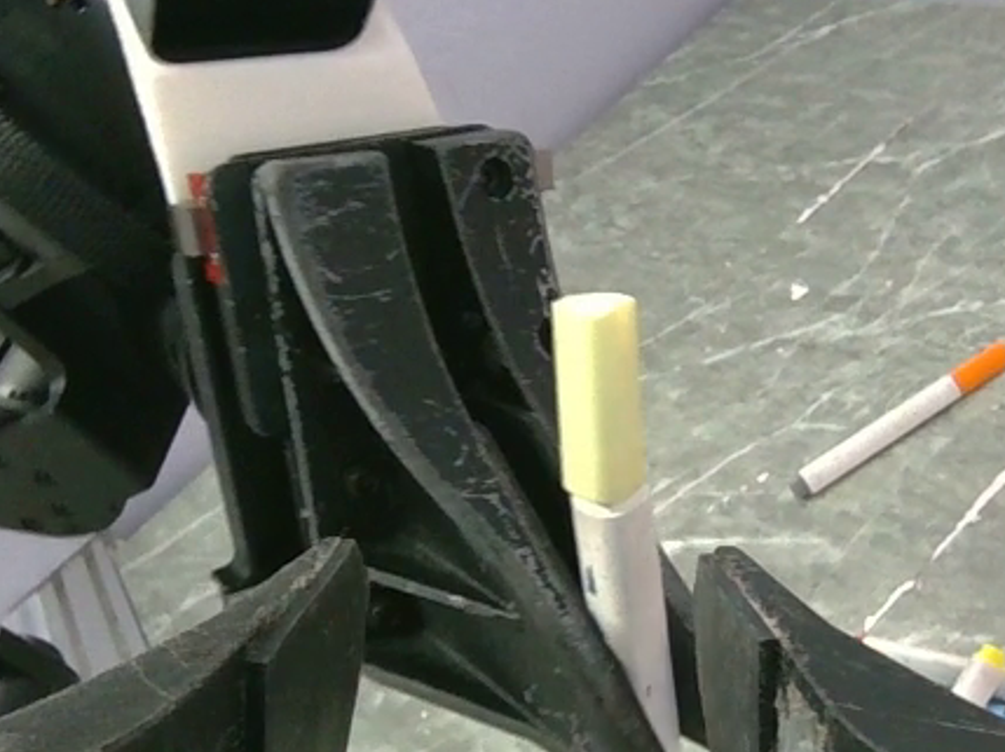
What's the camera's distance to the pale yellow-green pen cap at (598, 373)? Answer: 15.0 cm.
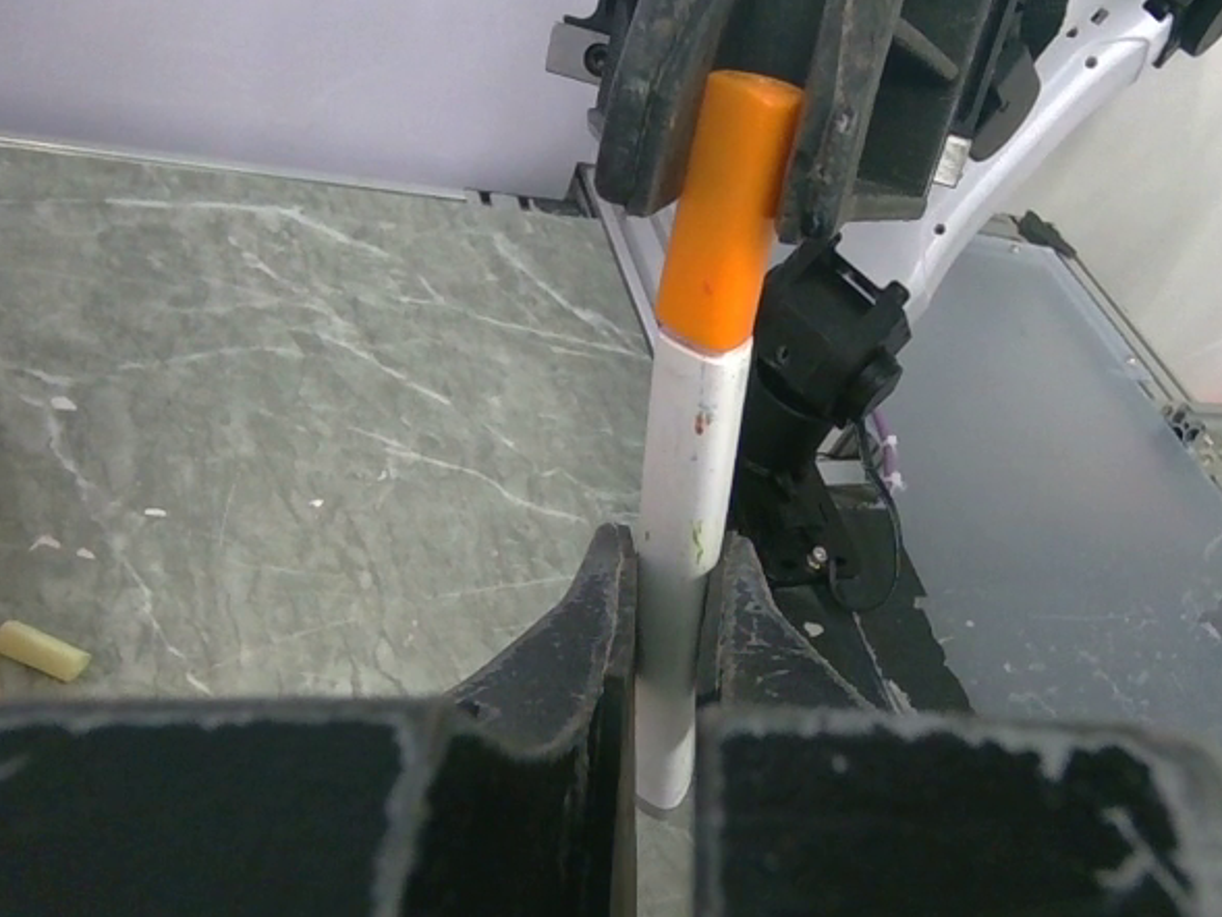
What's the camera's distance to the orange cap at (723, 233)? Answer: 9.8 cm.
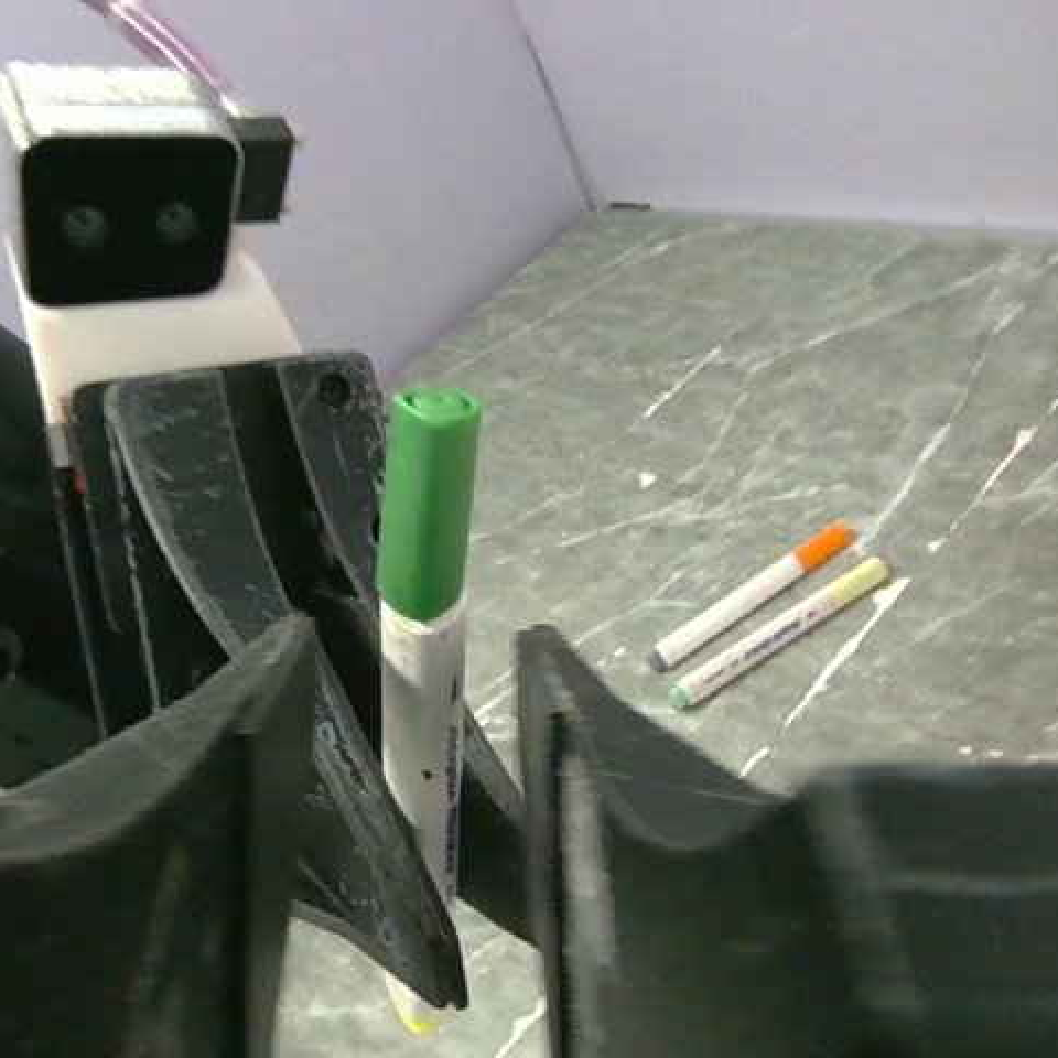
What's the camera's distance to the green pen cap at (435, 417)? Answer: 11.8 cm.
